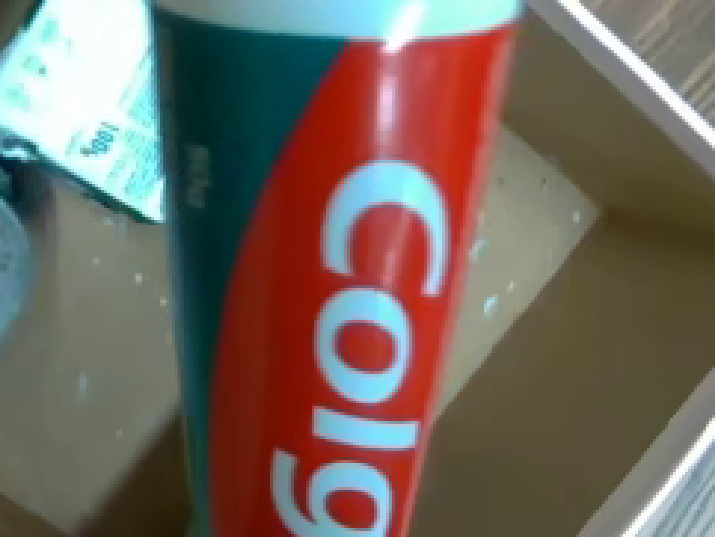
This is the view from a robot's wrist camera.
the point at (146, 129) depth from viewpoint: 245 millimetres
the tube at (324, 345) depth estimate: 58 millimetres
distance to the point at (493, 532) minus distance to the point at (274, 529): 185 millimetres
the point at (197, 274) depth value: 60 millimetres
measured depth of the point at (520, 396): 282 millimetres
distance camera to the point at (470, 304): 306 millimetres
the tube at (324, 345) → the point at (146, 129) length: 198 millimetres
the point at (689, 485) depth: 341 millimetres
